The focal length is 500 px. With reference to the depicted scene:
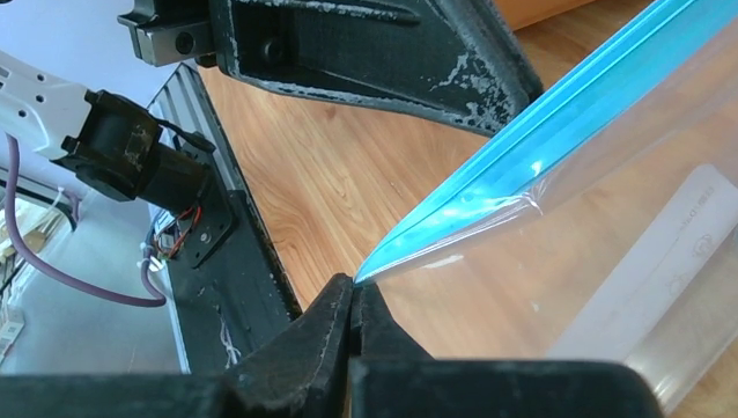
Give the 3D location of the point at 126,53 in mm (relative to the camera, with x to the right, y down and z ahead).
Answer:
(-357, -228, 741)

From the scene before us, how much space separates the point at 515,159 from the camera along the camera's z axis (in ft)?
0.35

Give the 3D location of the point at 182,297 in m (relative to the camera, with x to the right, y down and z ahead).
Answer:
(-0.188, 0.089, 0.497)

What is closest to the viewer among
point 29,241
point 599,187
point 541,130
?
point 541,130

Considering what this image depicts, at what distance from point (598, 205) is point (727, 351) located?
0.306ft

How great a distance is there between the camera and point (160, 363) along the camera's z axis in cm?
47.8

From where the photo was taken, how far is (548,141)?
0.10 m

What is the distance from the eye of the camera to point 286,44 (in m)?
0.14

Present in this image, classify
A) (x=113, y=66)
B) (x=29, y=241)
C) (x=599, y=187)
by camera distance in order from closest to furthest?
(x=599, y=187)
(x=113, y=66)
(x=29, y=241)

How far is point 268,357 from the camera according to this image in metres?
0.09

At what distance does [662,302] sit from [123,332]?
1.740ft

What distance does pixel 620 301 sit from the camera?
0.24m

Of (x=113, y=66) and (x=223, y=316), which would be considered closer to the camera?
(x=223, y=316)

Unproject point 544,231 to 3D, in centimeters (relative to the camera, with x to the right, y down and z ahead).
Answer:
(10.1, 1.3, 28.4)

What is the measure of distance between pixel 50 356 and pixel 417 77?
28.44 inches

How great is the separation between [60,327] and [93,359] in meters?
0.14

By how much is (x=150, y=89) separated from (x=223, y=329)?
0.51m

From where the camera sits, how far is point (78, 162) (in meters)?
0.45

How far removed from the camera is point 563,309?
0.26 m

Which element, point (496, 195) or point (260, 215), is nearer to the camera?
point (496, 195)

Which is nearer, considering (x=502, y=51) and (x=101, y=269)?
(x=502, y=51)

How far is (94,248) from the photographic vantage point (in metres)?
0.70

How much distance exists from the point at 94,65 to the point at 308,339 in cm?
77.8
